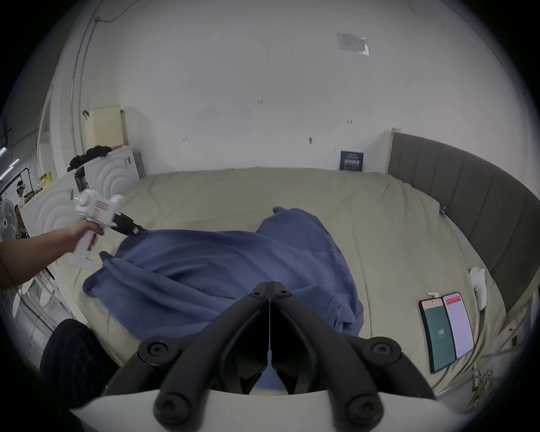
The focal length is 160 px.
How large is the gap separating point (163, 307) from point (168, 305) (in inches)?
0.61

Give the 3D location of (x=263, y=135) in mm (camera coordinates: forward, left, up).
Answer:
(1050, 47, 566)

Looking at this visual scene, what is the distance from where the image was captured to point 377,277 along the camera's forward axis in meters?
0.283

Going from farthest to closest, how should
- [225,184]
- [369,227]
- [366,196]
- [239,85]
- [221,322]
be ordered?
[239,85] → [225,184] → [366,196] → [369,227] → [221,322]

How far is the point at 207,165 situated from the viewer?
48.16 inches

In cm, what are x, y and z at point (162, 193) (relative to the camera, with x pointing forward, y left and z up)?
(75.1, 59.0, 12.4)

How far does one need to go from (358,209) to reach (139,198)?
1.074 metres

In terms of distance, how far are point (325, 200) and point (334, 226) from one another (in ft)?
0.550

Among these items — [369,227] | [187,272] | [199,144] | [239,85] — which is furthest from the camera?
[199,144]

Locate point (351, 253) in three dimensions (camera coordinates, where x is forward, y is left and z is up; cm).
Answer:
(35.2, -19.6, -9.1)

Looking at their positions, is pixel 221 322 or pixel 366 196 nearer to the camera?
pixel 221 322

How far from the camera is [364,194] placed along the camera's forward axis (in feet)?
2.011

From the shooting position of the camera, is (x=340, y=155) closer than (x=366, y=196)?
No

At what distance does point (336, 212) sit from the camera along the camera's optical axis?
0.506 meters

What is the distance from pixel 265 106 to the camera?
940mm

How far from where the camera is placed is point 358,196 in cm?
59.8

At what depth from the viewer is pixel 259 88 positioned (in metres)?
0.878

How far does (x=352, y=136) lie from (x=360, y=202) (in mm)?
679

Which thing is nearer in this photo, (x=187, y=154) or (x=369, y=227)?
(x=369, y=227)

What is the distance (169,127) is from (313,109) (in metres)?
1.172

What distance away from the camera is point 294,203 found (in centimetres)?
57.0

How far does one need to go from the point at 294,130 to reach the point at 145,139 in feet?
4.623

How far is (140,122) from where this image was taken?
41.93 inches
